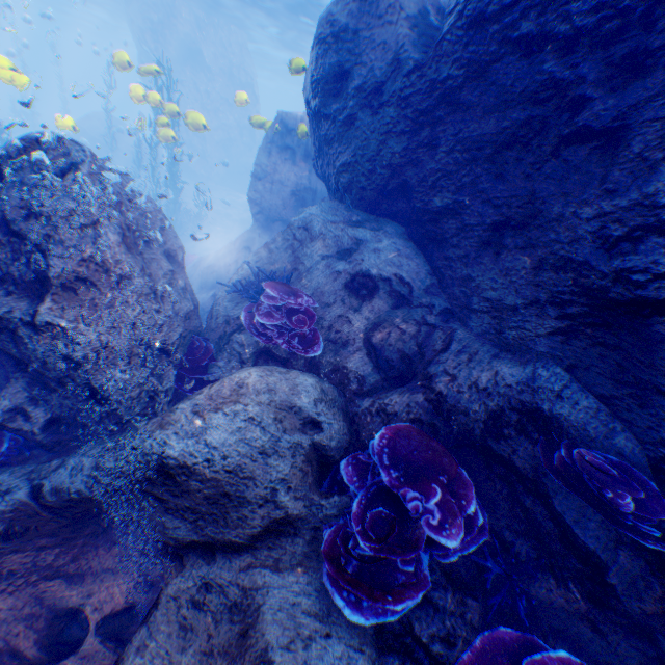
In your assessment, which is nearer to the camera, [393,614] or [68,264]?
[393,614]

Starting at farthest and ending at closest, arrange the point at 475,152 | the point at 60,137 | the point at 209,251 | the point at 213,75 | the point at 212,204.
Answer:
the point at 213,75 > the point at 212,204 > the point at 209,251 > the point at 475,152 > the point at 60,137

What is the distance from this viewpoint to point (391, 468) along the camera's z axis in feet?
9.84

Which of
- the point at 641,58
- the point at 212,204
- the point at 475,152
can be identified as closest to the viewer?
the point at 641,58

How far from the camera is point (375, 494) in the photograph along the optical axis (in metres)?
3.14

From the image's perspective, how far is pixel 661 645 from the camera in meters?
2.72

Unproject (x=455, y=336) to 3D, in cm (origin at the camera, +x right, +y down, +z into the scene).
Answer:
(166, 5, 448)

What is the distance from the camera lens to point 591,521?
3.07 m

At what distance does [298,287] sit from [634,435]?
4536mm

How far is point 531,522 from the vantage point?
11.4 ft

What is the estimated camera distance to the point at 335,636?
100 inches

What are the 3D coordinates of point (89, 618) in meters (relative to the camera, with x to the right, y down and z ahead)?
(-2.61, 3.08, 3.57)

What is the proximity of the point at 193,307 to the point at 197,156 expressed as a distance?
1230 inches

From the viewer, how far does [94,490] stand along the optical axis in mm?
3066

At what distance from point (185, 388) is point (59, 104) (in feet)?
369

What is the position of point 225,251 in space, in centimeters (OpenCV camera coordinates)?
(-363, -274, 1133)

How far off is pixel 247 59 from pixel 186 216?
20064mm

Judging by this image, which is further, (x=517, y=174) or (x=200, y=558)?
(x=517, y=174)

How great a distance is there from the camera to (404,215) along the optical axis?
571cm

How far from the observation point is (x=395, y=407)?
13.4ft

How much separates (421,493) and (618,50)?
4.46 meters

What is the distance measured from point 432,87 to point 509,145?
1389 millimetres
